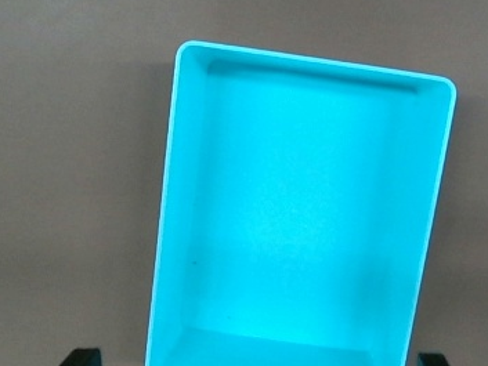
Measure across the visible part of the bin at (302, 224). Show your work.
True size ≈ 24.3 cm
Edge pixels: (160, 211), (428, 247)
Apparent size = √((428 − 160)² + (247 − 211)²) = 270 px
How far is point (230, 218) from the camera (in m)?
0.565
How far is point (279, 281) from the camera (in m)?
0.576
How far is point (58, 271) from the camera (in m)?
0.577
